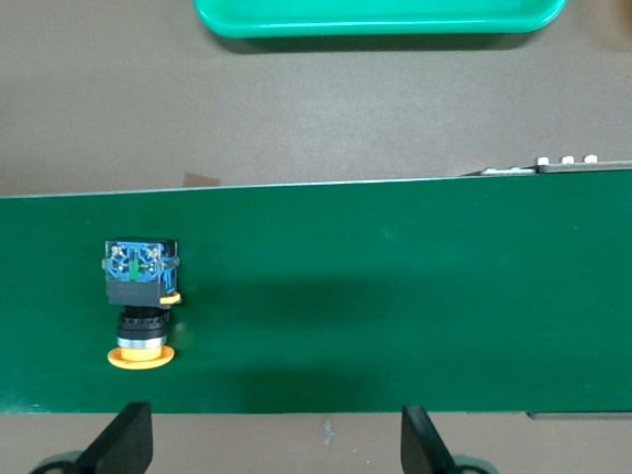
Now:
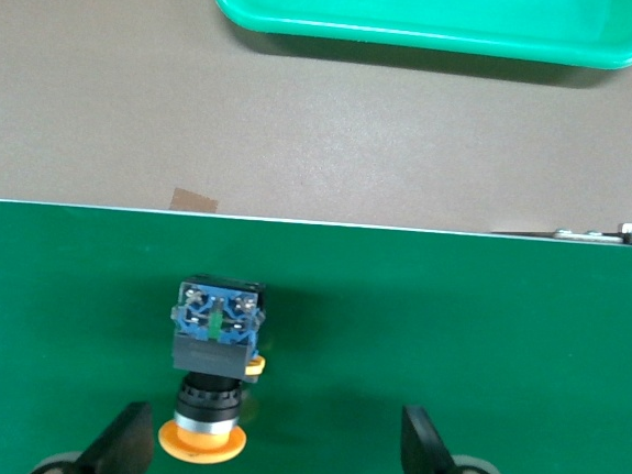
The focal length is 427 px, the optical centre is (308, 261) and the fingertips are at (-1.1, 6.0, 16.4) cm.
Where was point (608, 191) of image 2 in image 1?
[542, 134]
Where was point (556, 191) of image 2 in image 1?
[498, 139]
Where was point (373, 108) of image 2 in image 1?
[337, 88]
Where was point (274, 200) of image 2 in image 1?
[265, 174]
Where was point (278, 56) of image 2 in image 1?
[256, 55]
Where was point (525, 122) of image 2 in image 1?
[465, 84]
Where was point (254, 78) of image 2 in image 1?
[238, 75]
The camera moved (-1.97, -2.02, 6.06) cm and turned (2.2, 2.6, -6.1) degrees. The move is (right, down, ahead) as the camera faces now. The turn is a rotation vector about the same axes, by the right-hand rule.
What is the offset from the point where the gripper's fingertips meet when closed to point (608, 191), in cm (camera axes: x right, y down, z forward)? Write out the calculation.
Same point in image 1: (542, 134)
Lens distortion: small
Without the rotation = (542, 134) rotated by (-2.2, -2.6, 6.1) degrees = (526, 178)
Shift in x = 526 − 608 = -82 px
Pixels from centre = 526 − 308 = 218 px
Depth = (focal length × move right − pixels from centre × move ahead) / shift = (427 × (-1.97) − 218 × 6.06) / (-82) = (-841.19 − 1321.08) / (-82) = -2162.27 / (-82) = 26.4 cm
Right of the camera ≈ 18.8 cm
Down from the camera ≈ -4.3 cm
Offset = (right, down, depth) − fingertips = (18.8, -4.3, 26.4) − (-1.1, 6.0, 16.4) = (19.9, -10.3, 10.0) cm
Between the fingers? no
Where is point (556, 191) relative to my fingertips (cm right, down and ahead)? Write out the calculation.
Same point in image 1: (498, 139)
Lens distortion: small
Without the rotation = (498, 139) rotated by (-2.2, -2.6, 6.1) degrees = (484, 178)
Shift in x = 484 − 556 = -72 px
Pixels from centre = 484 − 308 = 176 px
Depth = (focal length × move right − pixels from centre × move ahead) / shift = (427 × (-1.97) − 176 × 6.06) / (-72) = (-841.19 − 1066.56) / (-72) = -1907.75 / (-72) = 26.5 cm
Right of the camera ≈ 15.6 cm
Down from the camera ≈ -4.4 cm
Offset = (right, down, depth) − fingertips = (15.6, -4.4, 26.5) − (-1.1, 6.0, 16.4) = (16.7, -10.4, 10.1) cm
Between the fingers? no
